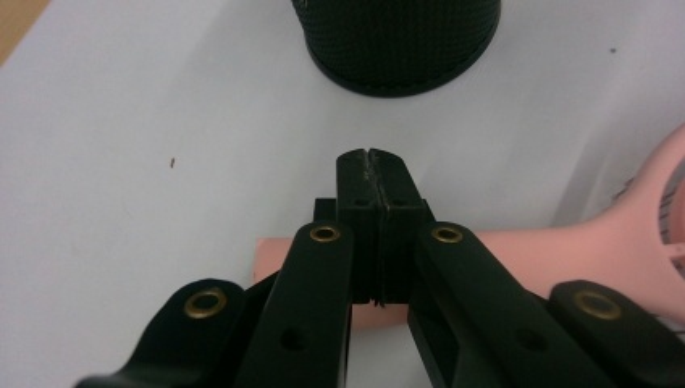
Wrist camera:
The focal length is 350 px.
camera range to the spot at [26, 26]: 21.2 cm
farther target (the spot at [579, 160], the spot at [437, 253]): The spot at [579, 160]
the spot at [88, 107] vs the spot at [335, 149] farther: The spot at [88, 107]
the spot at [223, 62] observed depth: 16.9 cm
